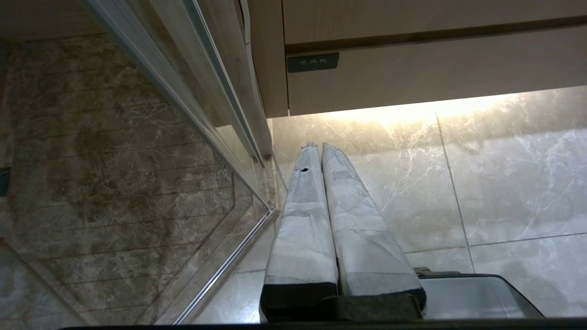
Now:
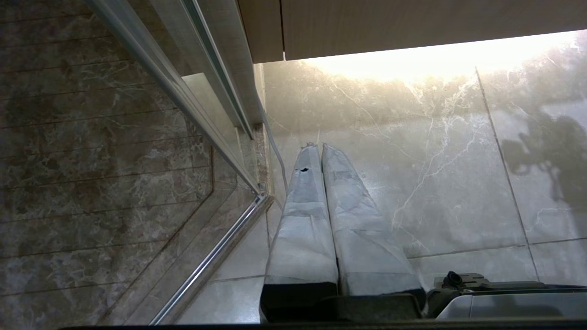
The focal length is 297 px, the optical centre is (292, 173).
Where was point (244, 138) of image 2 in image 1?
[258, 166]
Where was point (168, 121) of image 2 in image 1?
[199, 151]
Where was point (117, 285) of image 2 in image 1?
[164, 275]
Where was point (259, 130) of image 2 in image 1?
[269, 160]
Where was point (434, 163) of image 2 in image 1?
[401, 185]
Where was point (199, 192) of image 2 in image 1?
[224, 207]
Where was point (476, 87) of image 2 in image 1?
[435, 125]
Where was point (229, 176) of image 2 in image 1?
[246, 194]
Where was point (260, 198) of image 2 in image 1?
[270, 211]
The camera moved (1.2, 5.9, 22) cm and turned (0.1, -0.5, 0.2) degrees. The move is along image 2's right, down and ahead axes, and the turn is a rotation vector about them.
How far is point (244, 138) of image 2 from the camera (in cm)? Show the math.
Same point in image 1: (258, 166)
Lens distortion: small
Corrected for the turn = (258, 166) rotated by (-0.1, 0.5, -0.2) degrees = (261, 167)
Disparity in y = 167 - 138 = 29 px
Pixels from centre = 167 - 173 = -6 px
Depth = (focal length * move down - pixels from centre * move ahead) / disparity = (297 * 5.9 - (-6) * 22) / 29 = (1752.3 - (-132)) / 29 = 1884.3 / 29 = 65.0 cm
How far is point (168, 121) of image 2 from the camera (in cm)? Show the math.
Same point in image 1: (199, 151)
Lens distortion: small
Corrected for the turn = (199, 151) rotated by (-0.1, 0.5, -0.2) degrees = (202, 152)
Disparity in x = 202 - 168 = 34 px
Pixels from centre = 202 - 292 = -90 px
Depth = (focal length * move right - pixels from centre * move ahead) / disparity = (297 * 1.2 - (-90) * 22) / 34 = (356.4 - (-1980)) / 34 = 2336.4 / 34 = 68.7 cm
